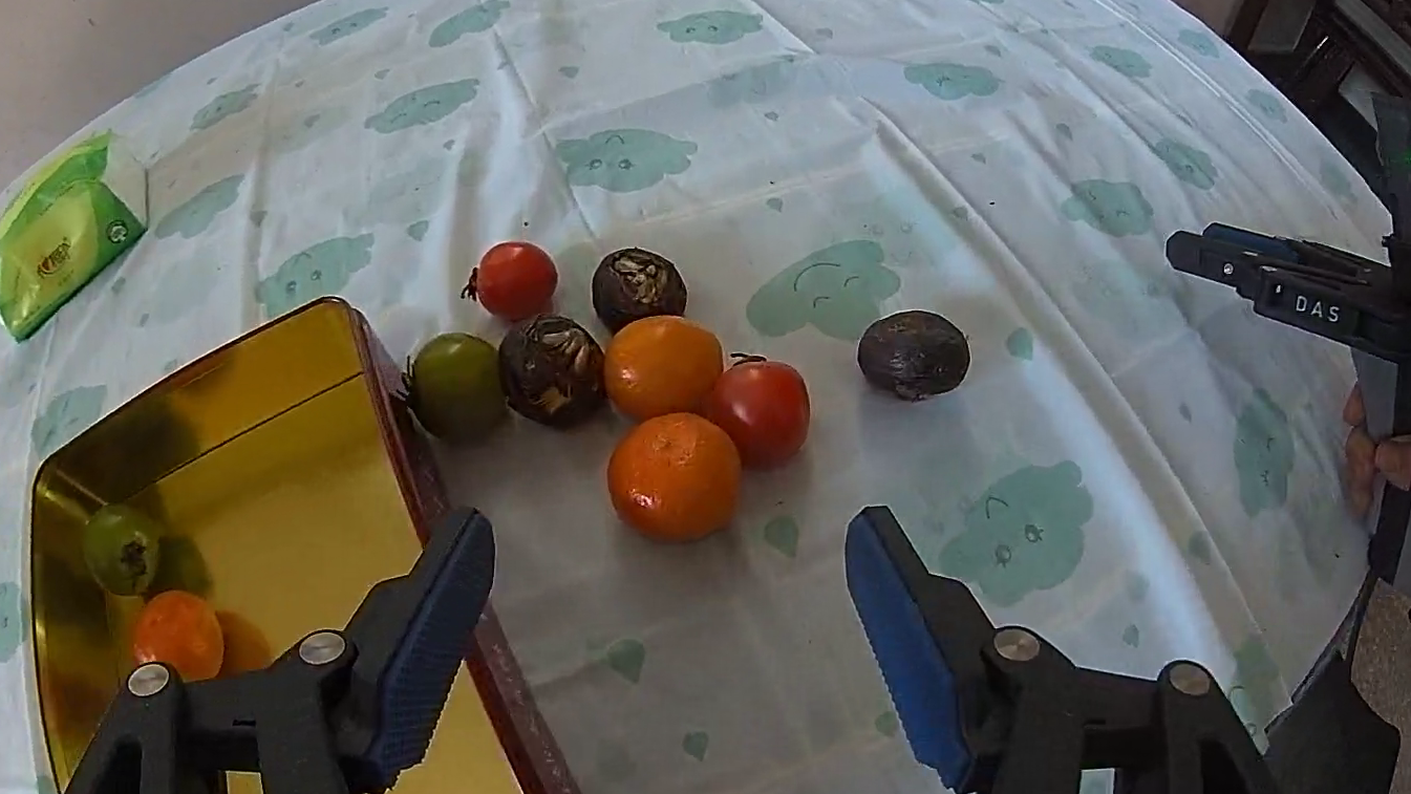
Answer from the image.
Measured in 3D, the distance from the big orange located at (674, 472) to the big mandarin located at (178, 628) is 0.180 metres.
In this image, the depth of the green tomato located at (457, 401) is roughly 0.205 metres.
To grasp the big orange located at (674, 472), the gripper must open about 0.039 metres.
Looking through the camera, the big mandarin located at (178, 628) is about 0.156 metres away.
